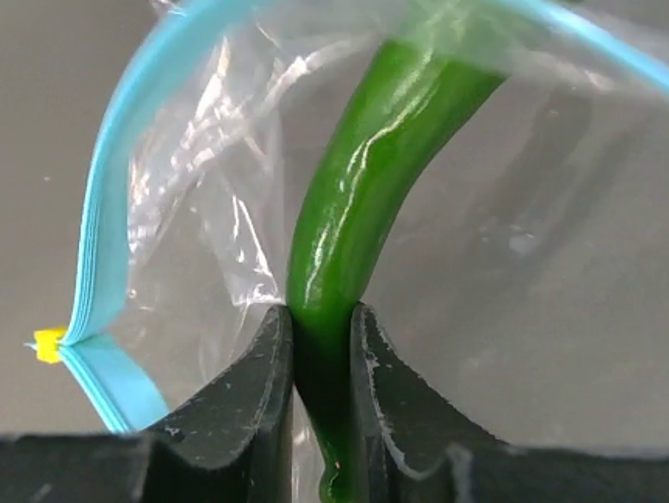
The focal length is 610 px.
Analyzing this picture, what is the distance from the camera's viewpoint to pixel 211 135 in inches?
8.78

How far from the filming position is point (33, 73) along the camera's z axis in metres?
0.235

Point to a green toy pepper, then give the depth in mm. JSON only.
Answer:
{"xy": [371, 169], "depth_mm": 123}

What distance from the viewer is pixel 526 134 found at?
219mm

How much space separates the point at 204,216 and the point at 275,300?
4.1 cm

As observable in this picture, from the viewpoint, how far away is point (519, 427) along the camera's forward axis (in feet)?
0.702

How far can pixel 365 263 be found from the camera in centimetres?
13.3

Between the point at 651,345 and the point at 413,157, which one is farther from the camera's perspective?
the point at 651,345

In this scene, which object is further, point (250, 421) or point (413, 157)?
point (413, 157)

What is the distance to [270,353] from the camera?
0.110 m

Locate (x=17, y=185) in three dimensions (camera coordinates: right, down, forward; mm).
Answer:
(-122, -25, 233)

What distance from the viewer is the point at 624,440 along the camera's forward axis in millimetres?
211

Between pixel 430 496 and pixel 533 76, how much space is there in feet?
0.674

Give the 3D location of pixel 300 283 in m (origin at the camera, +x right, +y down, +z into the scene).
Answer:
(-0.007, 0.007, 0.133)

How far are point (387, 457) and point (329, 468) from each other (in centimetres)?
8.6

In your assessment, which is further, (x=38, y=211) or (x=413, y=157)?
(x=38, y=211)

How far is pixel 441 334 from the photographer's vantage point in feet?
0.715

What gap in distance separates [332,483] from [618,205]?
5.61 inches
